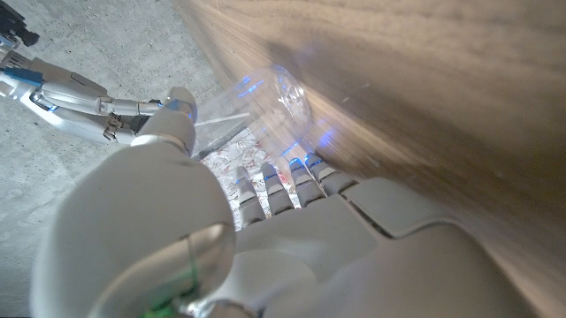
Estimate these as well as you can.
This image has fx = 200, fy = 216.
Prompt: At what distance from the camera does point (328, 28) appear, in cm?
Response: 8.1 cm

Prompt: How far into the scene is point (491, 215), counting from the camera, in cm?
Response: 6.4 cm

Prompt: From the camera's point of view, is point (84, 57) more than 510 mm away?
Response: yes

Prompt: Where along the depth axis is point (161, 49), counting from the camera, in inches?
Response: 28.5 in

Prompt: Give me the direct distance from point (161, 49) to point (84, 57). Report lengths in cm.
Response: 22.6 cm

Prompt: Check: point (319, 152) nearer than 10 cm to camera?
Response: no

